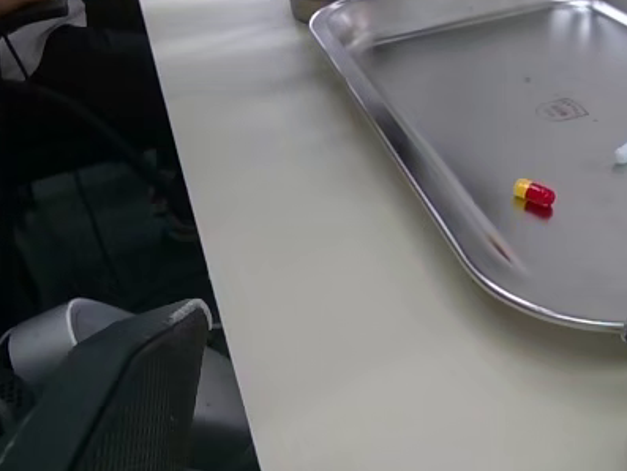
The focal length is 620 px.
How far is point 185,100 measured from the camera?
382mm

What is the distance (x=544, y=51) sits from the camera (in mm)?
360

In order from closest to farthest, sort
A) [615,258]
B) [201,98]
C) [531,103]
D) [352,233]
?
[615,258]
[352,233]
[531,103]
[201,98]

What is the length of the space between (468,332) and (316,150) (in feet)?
0.462

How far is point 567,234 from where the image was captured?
0.756ft

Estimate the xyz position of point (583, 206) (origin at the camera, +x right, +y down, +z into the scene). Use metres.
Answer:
(0.110, -0.012, 0.243)

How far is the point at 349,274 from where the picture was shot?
235mm

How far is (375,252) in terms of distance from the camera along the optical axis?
24.3 cm

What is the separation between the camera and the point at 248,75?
0.397 meters

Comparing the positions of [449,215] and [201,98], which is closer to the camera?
[449,215]

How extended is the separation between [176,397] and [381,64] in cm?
31.7

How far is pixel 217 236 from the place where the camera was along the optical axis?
0.269 m

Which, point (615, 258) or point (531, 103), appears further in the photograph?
point (531, 103)

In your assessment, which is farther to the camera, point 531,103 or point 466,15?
point 466,15

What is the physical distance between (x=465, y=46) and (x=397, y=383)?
257 millimetres

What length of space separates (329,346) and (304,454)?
42 millimetres

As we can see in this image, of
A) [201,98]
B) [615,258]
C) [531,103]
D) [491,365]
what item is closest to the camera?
[491,365]

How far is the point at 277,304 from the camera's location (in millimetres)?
228

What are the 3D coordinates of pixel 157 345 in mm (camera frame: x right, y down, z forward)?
(-21, 15, 82)

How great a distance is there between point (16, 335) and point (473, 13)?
0.366m

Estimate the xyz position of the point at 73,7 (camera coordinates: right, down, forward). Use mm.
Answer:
(-400, -378, 1086)

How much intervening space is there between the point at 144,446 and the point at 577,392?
143 millimetres

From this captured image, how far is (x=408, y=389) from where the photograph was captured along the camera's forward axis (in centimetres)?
18.8
